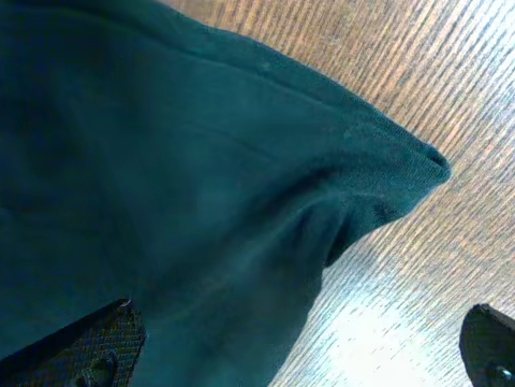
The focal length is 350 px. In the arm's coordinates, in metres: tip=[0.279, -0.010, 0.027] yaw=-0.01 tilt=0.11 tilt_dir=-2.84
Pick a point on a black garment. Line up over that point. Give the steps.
Black garment: at (184, 171)
Spot straight below the gripper: (312, 242)
Offset right in the image ≈ -0.045 m
Offset up in the image ≈ 0.026 m
Image right, in the arm's axes = (cos(yaw), sin(yaw)) = (cos(-0.01), sin(-0.01)) = (1.000, -0.010)
Image up, in the arm's axes = (-sin(yaw), cos(yaw)) = (0.010, 1.000)
Move = offset right × image right + offset up × image up = -0.045 × (1.000, -0.010) + 0.026 × (0.010, 1.000) = (-0.045, 0.026) m
New position = tip + move = (0.279, -0.010) + (-0.045, 0.026) = (0.234, 0.016) m
Distance to move = √((-0.045)² + 0.026²) = 0.052 m
Lined up before the move (within 0.02 m)? 0.052 ≥ 0.02, so no
